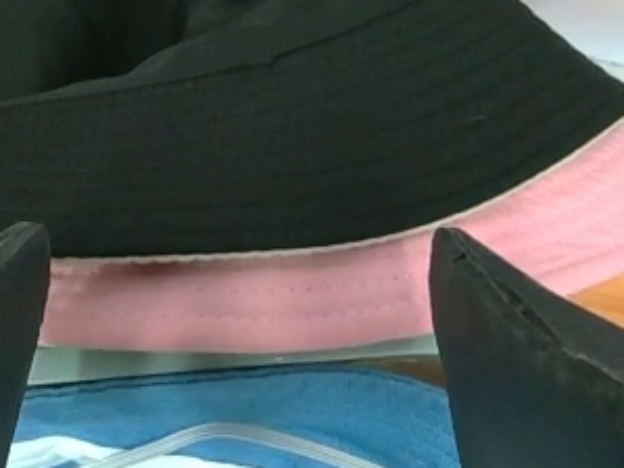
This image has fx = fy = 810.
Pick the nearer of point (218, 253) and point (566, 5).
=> point (218, 253)
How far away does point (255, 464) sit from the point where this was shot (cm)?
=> roughly 20.5cm
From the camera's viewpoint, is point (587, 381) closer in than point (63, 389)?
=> yes
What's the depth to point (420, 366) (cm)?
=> roughly 18.4cm
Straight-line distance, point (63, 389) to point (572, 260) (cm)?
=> roughly 12.8cm
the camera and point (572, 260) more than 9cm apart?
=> yes
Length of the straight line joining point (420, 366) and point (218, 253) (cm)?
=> roughly 5.2cm
